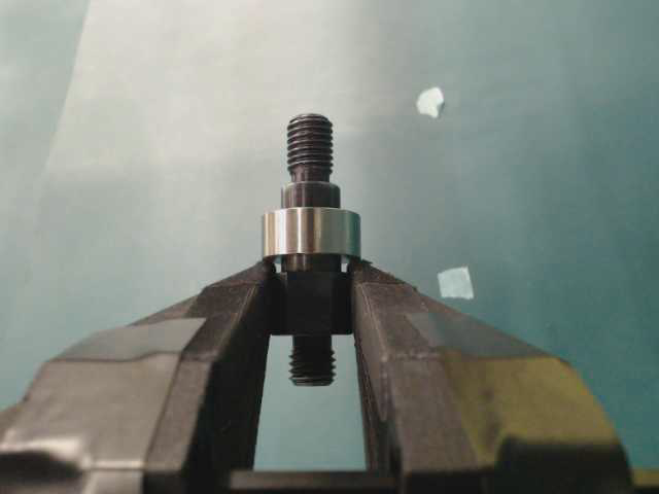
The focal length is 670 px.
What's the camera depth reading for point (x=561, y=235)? The estimated depth of point (x=561, y=235) from the camera is 0.226 meters.
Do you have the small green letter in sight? no
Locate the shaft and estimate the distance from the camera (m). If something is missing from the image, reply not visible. (x=310, y=144), 0.160 meters
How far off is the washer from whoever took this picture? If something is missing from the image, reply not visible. In camera coordinates, the washer has a depth of 0.155 meters.
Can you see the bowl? no
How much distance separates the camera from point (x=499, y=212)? Point (x=499, y=212) lies at roughly 0.234 meters from the camera.
